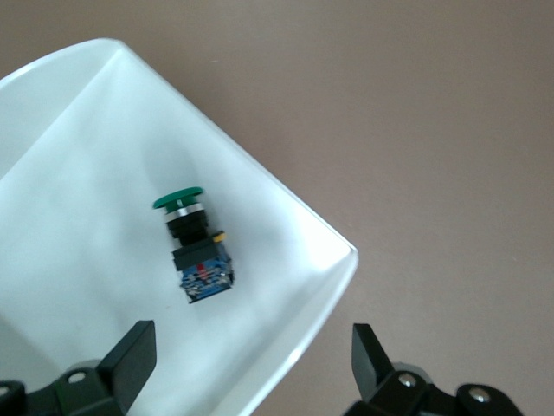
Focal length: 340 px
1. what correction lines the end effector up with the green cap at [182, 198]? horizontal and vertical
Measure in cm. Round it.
6 cm left and 6 cm up should do it.
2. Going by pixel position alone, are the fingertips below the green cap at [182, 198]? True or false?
True.
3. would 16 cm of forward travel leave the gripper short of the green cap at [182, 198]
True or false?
false
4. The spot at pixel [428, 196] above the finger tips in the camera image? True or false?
True.
